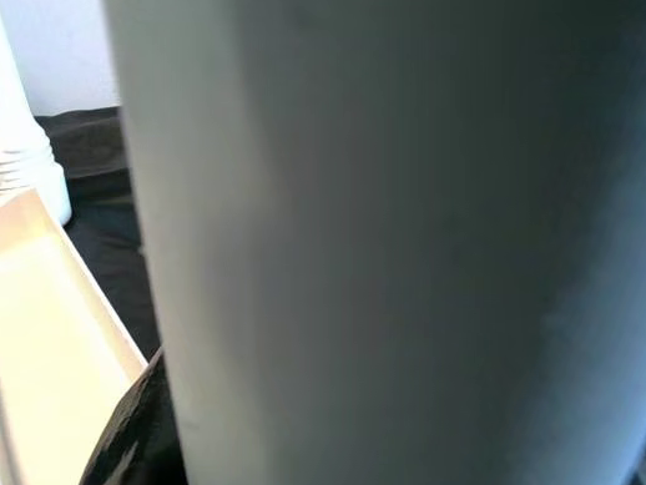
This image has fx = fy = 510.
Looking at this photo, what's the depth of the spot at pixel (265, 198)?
From where the picture was taken, the spot at pixel (265, 198) is about 1.9 in away.
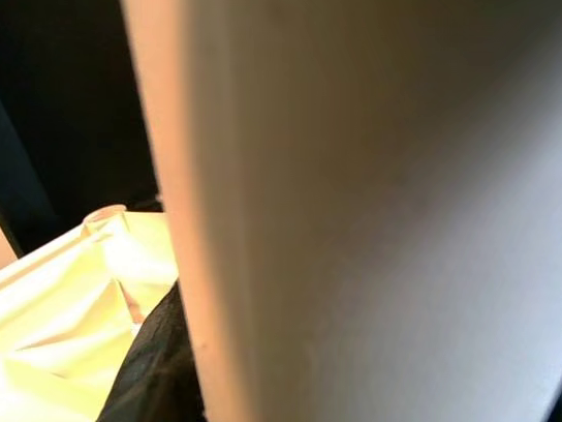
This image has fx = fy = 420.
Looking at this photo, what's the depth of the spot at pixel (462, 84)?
From where the picture was taken, the spot at pixel (462, 84) is about 1.6 in away.
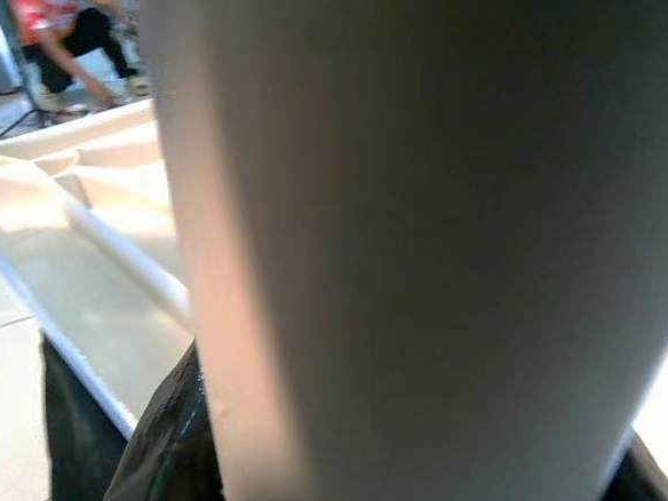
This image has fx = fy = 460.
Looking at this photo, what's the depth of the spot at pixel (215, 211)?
From where the picture was taken, the spot at pixel (215, 211) is about 2.2 in away.
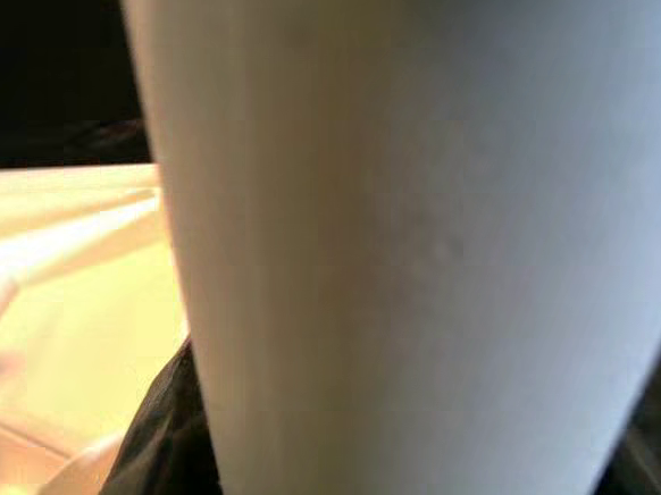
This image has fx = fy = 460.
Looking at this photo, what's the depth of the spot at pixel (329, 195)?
From where the picture was taken, the spot at pixel (329, 195) is about 1.7 in away.
